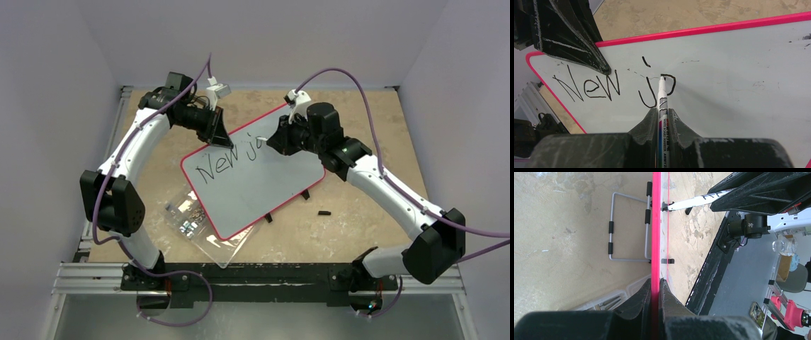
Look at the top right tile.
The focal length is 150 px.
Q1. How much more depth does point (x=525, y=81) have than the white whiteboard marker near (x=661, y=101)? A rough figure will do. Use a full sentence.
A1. Along the optical axis, point (x=525, y=81) lies beyond the white whiteboard marker near (x=661, y=101) by 18 in.

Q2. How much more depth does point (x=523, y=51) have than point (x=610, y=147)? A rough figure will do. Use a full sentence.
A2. Along the optical axis, point (x=523, y=51) lies beyond point (x=610, y=147) by 20 in.

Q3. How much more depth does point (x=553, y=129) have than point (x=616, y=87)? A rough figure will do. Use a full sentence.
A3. Along the optical axis, point (x=553, y=129) lies beyond point (x=616, y=87) by 11 in.

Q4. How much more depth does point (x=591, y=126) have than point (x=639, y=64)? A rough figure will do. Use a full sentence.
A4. Along the optical axis, point (x=591, y=126) lies beyond point (x=639, y=64) by 5 in.

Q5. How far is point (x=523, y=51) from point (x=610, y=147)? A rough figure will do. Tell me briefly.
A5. From point (x=523, y=51) to point (x=610, y=147) it is 29 in.

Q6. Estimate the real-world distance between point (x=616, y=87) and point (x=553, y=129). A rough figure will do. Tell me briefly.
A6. Going straight from point (x=616, y=87) to point (x=553, y=129) covers 17 in.

